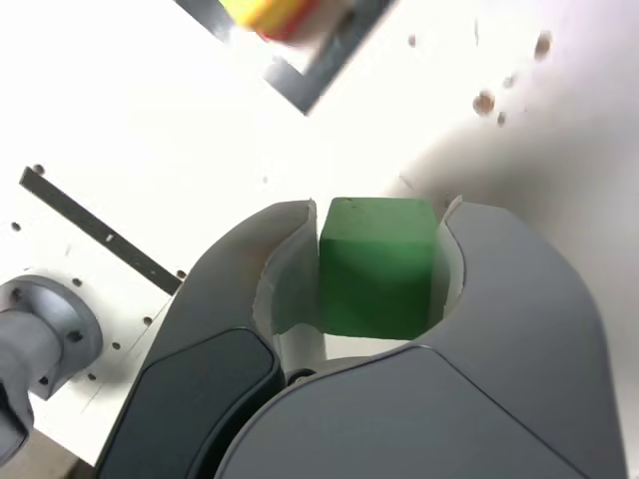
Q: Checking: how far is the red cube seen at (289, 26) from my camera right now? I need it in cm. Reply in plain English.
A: In this image, the depth of the red cube seen at (289, 26) is roughly 21.7 cm.
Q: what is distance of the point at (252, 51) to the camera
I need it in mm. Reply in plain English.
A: The camera is separated from the point at (252, 51) by 240 mm.
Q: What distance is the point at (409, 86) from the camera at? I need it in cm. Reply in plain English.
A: From where the picture was taken, the point at (409, 86) is about 23.3 cm away.
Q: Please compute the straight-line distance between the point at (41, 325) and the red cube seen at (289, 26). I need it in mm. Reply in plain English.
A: Measured in 3D, the distance from the point at (41, 325) to the red cube seen at (289, 26) is 313 mm.
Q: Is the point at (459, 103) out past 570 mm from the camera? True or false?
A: False
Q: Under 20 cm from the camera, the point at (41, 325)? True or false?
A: False
